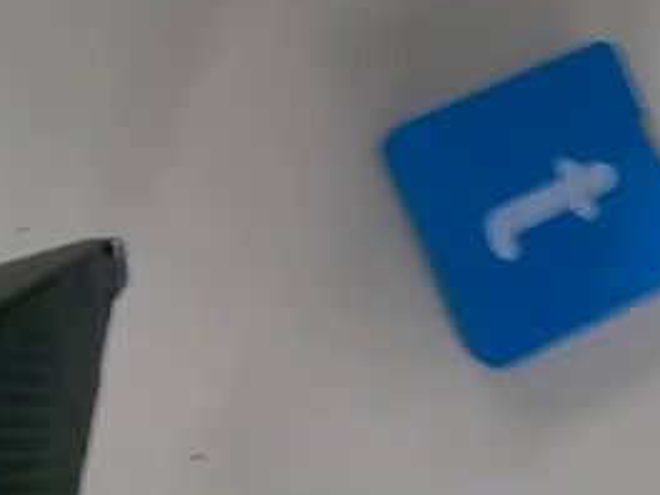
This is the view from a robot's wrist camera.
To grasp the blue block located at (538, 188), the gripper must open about 3 cm.
